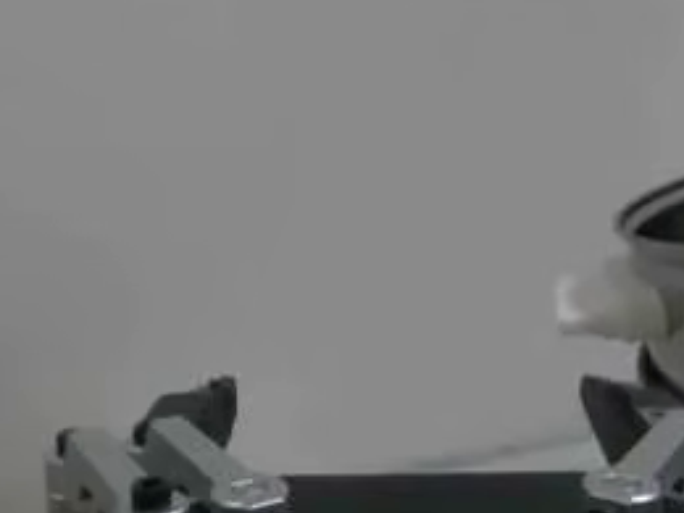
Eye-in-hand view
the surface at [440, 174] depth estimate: 690 millimetres.
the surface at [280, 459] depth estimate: 742 millimetres.
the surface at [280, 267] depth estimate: 711 millimetres.
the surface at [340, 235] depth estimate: 703 millimetres.
